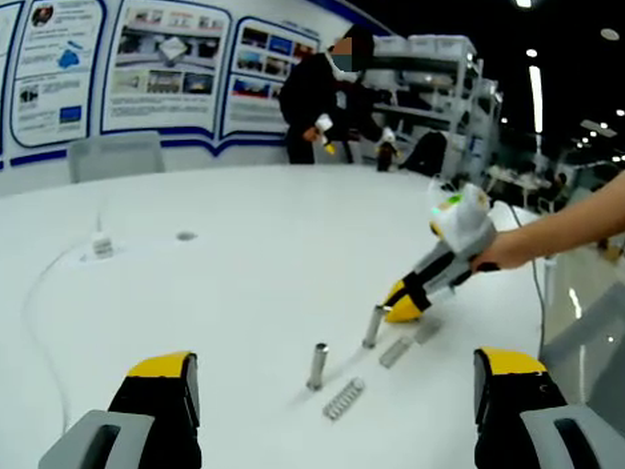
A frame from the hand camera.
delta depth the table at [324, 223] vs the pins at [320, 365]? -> Approximately 1.5 feet
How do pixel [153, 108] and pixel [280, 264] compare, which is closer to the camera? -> Pixel [280, 264]
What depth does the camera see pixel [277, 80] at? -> Approximately 7.7 feet
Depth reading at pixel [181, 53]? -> Approximately 5.4 feet
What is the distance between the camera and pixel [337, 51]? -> Approximately 4.5 feet
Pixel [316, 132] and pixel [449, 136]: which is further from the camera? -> Pixel [449, 136]
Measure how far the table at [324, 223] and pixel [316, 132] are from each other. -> Approximately 2.7 feet
